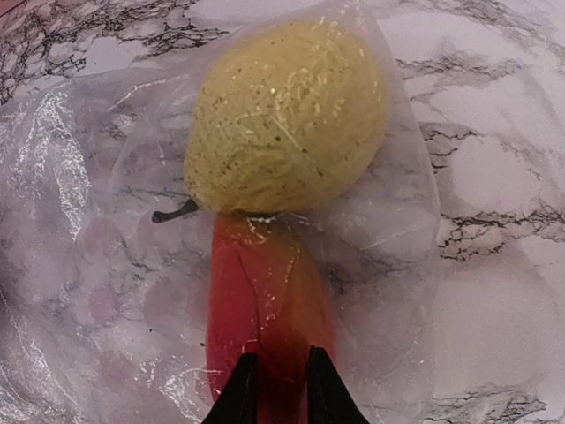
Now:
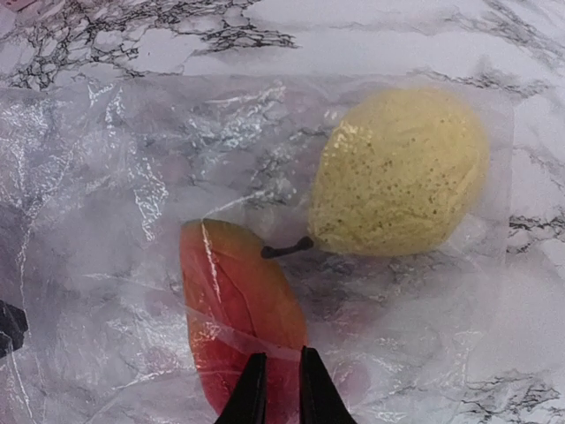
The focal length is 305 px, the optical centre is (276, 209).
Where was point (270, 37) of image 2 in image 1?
[209, 36]
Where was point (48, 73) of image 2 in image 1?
[8, 88]
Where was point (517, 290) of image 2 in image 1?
[491, 295]
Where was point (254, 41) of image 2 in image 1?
[193, 42]
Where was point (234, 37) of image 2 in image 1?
[174, 39]
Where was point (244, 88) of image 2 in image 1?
[181, 91]
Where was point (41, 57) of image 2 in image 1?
[2, 73]
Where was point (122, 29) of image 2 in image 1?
[73, 40]
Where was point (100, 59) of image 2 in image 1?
[52, 72]
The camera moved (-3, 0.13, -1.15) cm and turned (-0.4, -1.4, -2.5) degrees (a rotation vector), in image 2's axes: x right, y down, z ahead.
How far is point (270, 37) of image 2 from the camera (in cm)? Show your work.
In image 1: (209, 36)
Lens distortion: too large to triangulate
Depth ≈ 18.2 cm
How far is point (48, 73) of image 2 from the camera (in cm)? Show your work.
In image 1: (8, 88)
Lens distortion: too large to triangulate
Depth ≈ 21.3 cm
